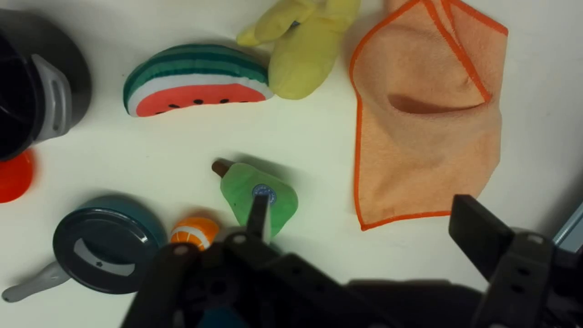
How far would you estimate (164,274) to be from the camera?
9.7cm

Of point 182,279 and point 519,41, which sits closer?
point 182,279

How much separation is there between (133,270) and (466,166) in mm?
367

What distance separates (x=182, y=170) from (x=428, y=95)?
25.3 cm

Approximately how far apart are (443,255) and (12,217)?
498 millimetres

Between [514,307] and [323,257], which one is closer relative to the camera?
[514,307]

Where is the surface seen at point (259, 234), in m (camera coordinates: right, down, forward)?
(-0.012, 0.026, 0.126)

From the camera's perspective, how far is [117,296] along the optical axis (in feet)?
1.37

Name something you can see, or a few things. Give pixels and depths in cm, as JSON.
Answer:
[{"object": "watermelon slice", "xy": [196, 84], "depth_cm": 27.2}, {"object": "orange cloth", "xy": [423, 150], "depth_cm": 32.3}]

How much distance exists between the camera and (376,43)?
28.4 centimetres

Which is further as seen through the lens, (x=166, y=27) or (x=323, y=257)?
(x=323, y=257)

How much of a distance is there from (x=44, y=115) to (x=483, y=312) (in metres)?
0.29

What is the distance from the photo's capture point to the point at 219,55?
27.5cm

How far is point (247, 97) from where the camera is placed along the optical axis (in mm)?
295

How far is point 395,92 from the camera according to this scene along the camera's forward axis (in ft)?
0.99

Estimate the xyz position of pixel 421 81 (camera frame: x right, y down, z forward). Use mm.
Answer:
(114, -74, 296)

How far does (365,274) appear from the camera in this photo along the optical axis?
0.42 m

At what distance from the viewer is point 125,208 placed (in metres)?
0.34
